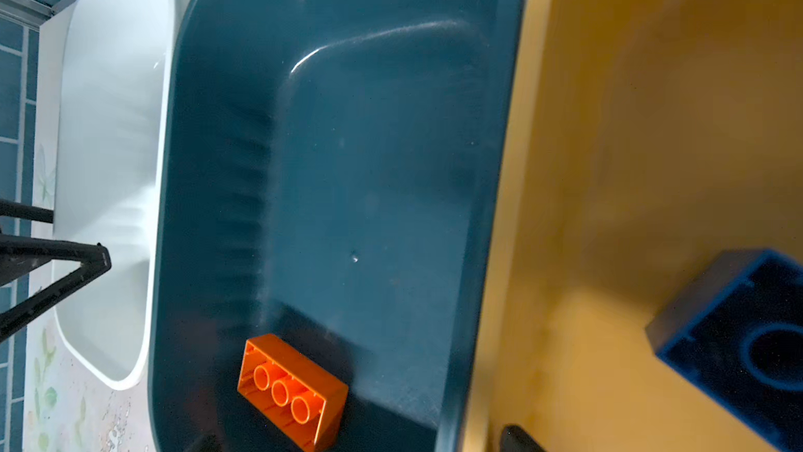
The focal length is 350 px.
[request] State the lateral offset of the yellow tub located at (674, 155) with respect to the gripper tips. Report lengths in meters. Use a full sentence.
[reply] I need to move sideways to line up with the yellow tub located at (674, 155), and the move is 0.107 meters to the right.
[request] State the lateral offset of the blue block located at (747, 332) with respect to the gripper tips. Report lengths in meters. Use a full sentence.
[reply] I need to move sideways to line up with the blue block located at (747, 332), and the move is 0.091 meters to the right.
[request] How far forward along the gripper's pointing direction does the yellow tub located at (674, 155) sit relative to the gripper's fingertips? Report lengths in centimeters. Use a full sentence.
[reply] Looking down the gripper's axis, the fingertips are behind the yellow tub located at (674, 155) by 5.4 centimeters.
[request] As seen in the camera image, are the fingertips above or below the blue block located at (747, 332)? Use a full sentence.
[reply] In the camera image, the fingertips are below the blue block located at (747, 332).
